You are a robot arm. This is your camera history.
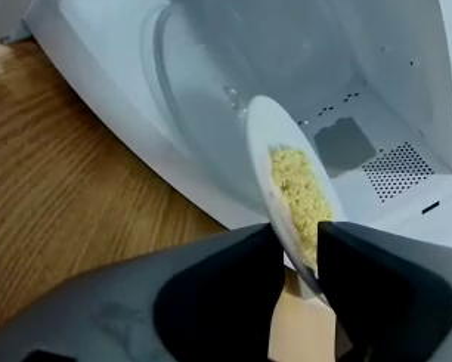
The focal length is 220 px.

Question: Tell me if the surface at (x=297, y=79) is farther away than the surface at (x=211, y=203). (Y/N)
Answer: Y

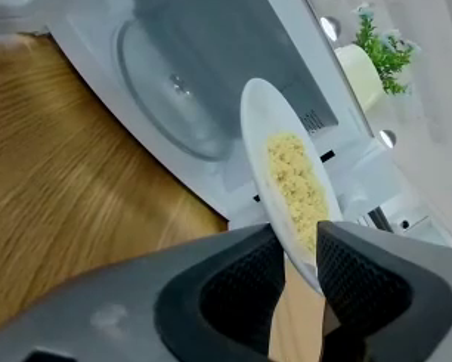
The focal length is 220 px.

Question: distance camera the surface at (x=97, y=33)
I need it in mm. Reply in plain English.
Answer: 211 mm from the camera.

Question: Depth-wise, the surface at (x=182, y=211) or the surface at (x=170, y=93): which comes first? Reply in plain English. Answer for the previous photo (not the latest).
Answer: Closer: the surface at (x=170, y=93)

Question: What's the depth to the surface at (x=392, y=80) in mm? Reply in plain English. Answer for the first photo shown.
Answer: About 211 mm.

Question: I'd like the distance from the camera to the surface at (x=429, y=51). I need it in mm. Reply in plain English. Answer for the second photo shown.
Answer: Somewhere near 2366 mm.

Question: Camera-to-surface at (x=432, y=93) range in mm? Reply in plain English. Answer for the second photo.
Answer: I'd say 3035 mm.

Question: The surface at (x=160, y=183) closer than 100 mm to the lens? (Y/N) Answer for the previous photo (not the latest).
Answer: N

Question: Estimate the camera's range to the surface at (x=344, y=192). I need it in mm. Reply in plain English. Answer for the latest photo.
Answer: That's 257 mm.

